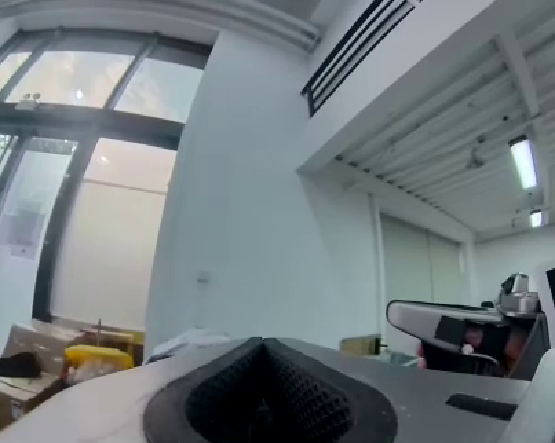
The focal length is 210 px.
Q1. By how much does the camera's distance to pixel (311, 43) exceed its distance to pixel (182, 308)? (Unit: meters)
A1. 1.42

Q2. By how much does the camera's distance to pixel (255, 165) exceed its distance to pixel (126, 270)? (Unit: meters)
A2. 0.47

Q3. By how much does the camera's distance to pixel (296, 84) exceed its distance to pixel (192, 281)? (Unit: meters)
A3. 1.19

Q4. Tell me how far into the scene pixel (81, 119) sits, measured from the camera. (Unit: meters)
A4. 1.45

